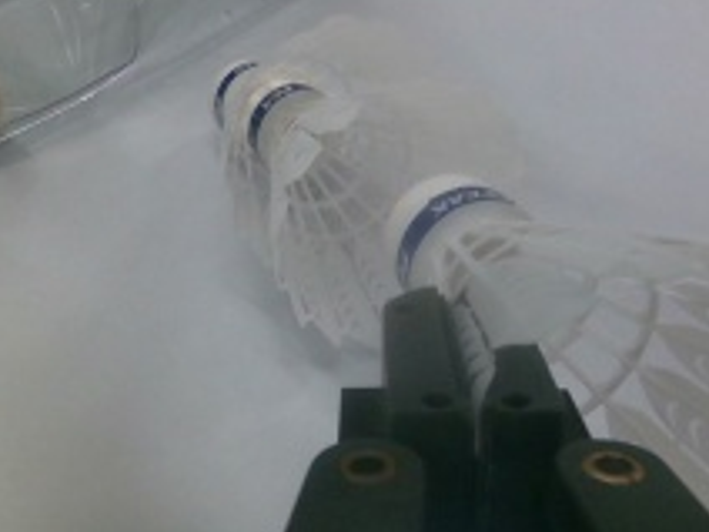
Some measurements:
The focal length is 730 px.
does the point at <620, 11> exceed 50 centimeters in distance from the camera
(Y/N) -> N
Depth of the point at <192, 195> from the viewer? -> 22.6 centimeters
How far is the point at <362, 342> from where the picture was taken? -> 17.3 centimeters
Is it the point at <249, 222> or the point at <633, 366> that's closer to the camera? -> the point at <633, 366>
What's the distance to the point at <5, 389> from the camera position? -> 18.9 centimeters
